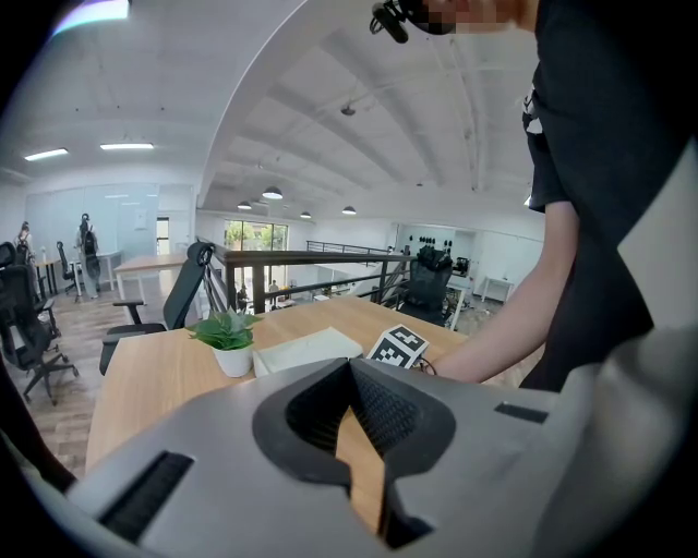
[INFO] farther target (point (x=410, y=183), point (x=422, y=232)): point (x=422, y=232)
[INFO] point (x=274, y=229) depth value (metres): 5.72
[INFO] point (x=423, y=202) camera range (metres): 5.07
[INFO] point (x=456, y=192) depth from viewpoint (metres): 4.54
